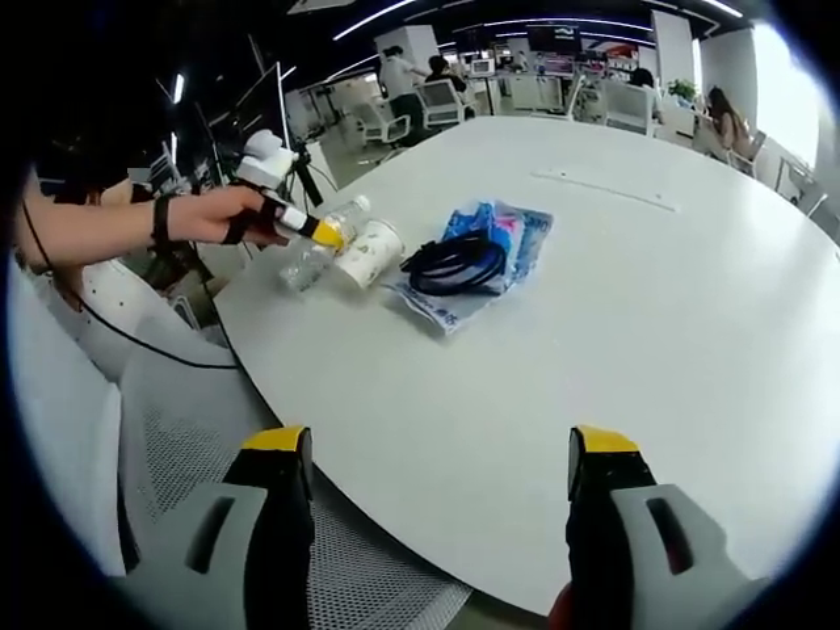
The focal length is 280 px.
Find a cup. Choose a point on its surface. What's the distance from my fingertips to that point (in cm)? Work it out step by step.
Where the fingertips would meet: pixel (456, 419), depth ≈ 12.8 cm
Cup: pixel (377, 248), depth ≈ 32.5 cm
Ahead = object depth - fingertip depth = 32.5 - 12.8 = 19.7 cm
Right of the fingertips ≈ -7.9 cm
Down from the fingertips ≈ -12.5 cm
Straight-line distance = √(ahead² + right² + down²) = √(19.7² + (-7.9)² + (-12.5)²) = 24.6 cm
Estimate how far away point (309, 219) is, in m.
0.321
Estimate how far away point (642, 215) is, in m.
0.332
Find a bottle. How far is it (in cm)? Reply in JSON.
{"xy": [302, 272], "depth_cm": 38.4}
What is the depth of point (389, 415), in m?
0.229
